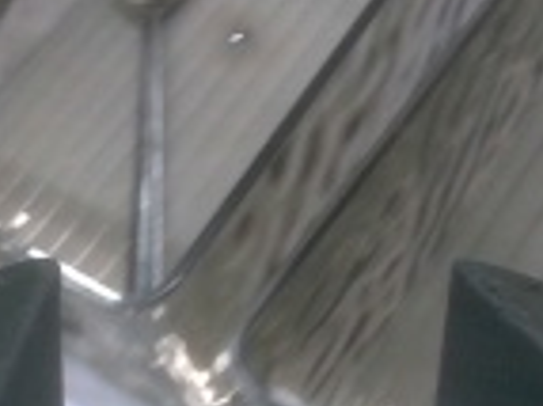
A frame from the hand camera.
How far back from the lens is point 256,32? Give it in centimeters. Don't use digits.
thirty centimetres

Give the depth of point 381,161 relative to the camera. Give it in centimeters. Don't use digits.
seventeen centimetres

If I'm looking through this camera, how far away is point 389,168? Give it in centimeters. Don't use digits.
seventeen centimetres

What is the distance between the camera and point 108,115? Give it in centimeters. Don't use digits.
twenty-eight centimetres

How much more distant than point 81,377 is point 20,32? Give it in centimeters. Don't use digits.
eight centimetres

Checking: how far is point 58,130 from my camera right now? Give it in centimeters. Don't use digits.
twenty-eight centimetres

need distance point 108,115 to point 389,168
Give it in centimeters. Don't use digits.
fourteen centimetres

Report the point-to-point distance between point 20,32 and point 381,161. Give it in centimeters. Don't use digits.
nineteen centimetres

